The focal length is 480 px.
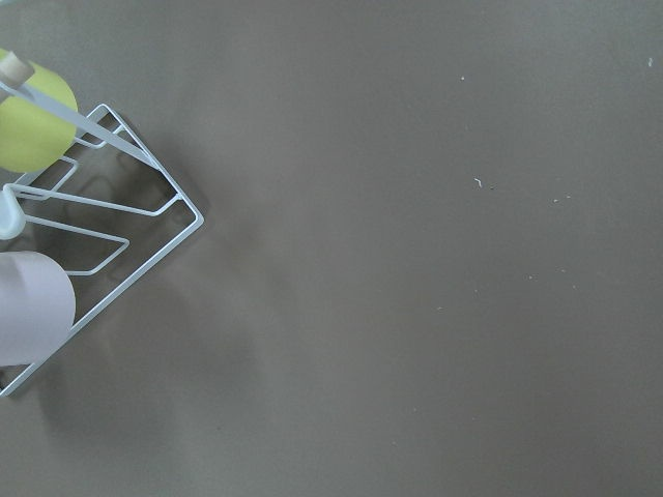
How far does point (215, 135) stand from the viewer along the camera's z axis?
0.408 m

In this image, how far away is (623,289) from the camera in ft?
1.217

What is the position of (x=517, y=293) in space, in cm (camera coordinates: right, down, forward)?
(14.5, 3.3, 37.8)

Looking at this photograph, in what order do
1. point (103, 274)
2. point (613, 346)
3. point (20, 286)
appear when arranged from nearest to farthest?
point (20, 286) → point (613, 346) → point (103, 274)

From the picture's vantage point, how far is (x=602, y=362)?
14.51 inches

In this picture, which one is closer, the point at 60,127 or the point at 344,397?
the point at 60,127

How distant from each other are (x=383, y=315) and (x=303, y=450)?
0.412 feet

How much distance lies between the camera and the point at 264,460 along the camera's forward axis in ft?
1.265

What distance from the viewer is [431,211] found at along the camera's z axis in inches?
15.29

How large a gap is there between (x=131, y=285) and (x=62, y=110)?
165 millimetres

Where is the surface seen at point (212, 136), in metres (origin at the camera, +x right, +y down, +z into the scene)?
(-0.101, -0.098, 0.409)

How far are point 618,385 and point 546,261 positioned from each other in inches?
4.25

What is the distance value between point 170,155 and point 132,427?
9.00 inches

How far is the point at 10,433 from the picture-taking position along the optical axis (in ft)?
1.332

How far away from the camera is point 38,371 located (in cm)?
40.8

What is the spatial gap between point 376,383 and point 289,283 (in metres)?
0.106

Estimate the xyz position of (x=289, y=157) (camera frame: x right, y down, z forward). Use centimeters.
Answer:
(-3.5, -7.8, 40.2)

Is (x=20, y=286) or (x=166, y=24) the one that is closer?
(x=20, y=286)

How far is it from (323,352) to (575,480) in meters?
0.214

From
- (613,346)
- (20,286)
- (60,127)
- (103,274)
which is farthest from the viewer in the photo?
(103,274)

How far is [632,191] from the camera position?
376 mm

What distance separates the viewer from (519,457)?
0.369 metres
